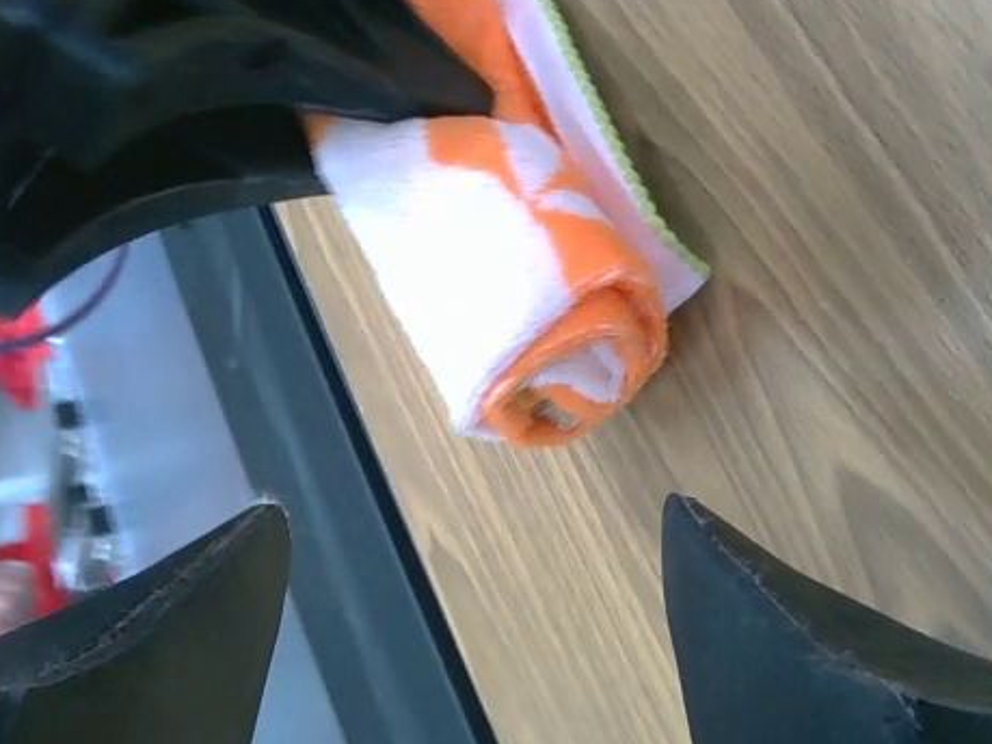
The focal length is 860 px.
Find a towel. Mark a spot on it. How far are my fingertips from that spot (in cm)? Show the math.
Where the fingertips would meet: at (473, 519), depth ≈ 14.9 cm
Towel: at (526, 260), depth ≈ 17.0 cm
Ahead = object depth − fingertip depth = 17.0 − 14.9 = 2.1 cm
Right of the fingertips ≈ 1.0 cm
Down from the fingertips ≈ -4.9 cm
Straight-line distance = √(ahead² + right² + down²) = √(2.1² + 1.0² + (-4.9)²) = 5.4 cm
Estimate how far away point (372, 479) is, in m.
0.352
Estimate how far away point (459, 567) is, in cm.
30.9
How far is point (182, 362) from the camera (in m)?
0.531
